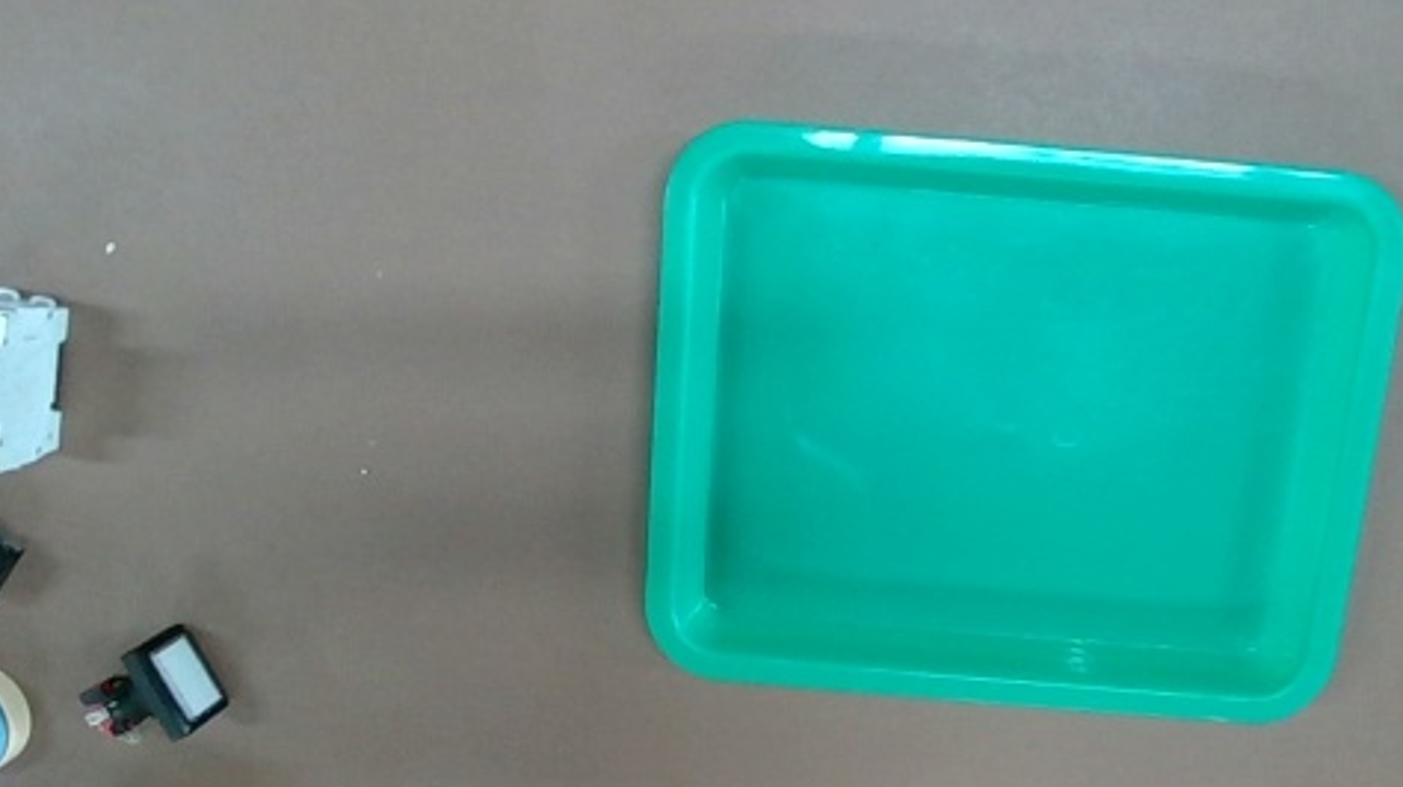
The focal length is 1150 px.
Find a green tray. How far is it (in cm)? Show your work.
Pixel: (1022, 415)
Opposite edges: (656, 393), (1372, 455)
Size in the image = √((1372 − 656)² + (455 − 393)²) = 719 px
True size ≈ 33.3 cm
Depth = focal length × true size ÷ size in the image = 1150 × 33.3 ÷ 719 = 53.3 cm
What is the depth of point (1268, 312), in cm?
53.3
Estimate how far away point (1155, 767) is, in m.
0.585
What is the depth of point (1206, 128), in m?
0.516
